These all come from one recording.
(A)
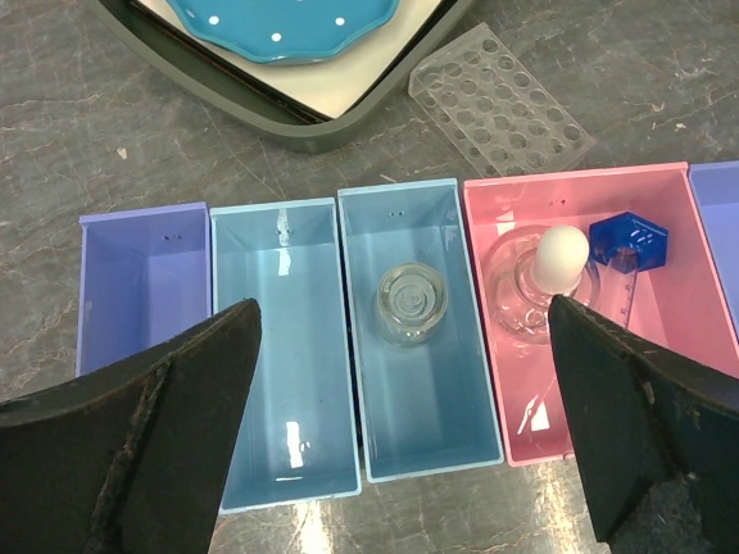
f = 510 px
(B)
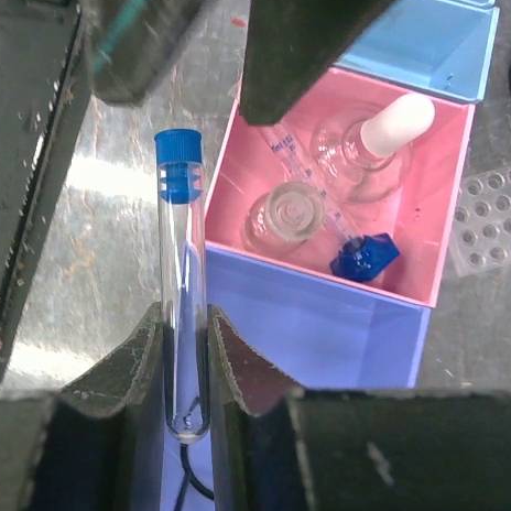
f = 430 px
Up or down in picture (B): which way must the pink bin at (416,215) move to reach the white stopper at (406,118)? up
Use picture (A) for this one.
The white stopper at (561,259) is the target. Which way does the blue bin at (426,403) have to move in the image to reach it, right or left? right
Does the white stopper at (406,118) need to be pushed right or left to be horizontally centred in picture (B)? left
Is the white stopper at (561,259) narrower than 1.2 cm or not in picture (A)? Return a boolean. false
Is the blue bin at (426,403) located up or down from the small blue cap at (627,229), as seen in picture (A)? down
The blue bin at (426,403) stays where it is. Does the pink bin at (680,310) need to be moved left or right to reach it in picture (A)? left
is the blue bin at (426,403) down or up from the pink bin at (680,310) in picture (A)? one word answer down
